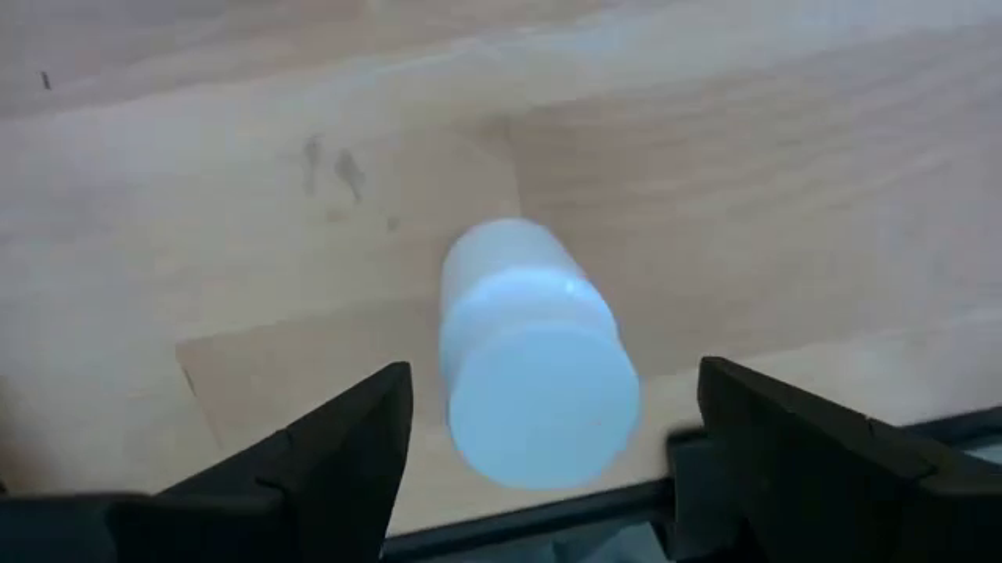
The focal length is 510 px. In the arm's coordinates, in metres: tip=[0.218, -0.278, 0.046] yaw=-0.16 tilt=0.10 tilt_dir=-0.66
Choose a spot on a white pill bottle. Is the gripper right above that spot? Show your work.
White pill bottle: pixel (533, 360)
Spot straight below the gripper: (552, 374)
Error right in the image: about -0.006 m
Error up in the image: about 0.013 m
Image right, in the arm's axes = (cos(yaw), sin(yaw)) = (cos(-0.16), sin(-0.16)) = (0.987, -0.159)
Image up, in the arm's axes = (-sin(yaw), cos(yaw)) = (0.159, 0.987)
Move = error right * image right + error up * image up = -0.006 * (0.987, -0.159) + 0.013 * (0.159, 0.987) = (-0.004, 0.014) m
New position = tip + move = (0.218, -0.278) + (-0.004, 0.014) = (0.214, -0.264) m
Distance to move = sqrt((-0.004)^2 + 0.014^2) = 0.015 m
Lined up (within 0.02 m)? 0.015 < 0.02, so yes
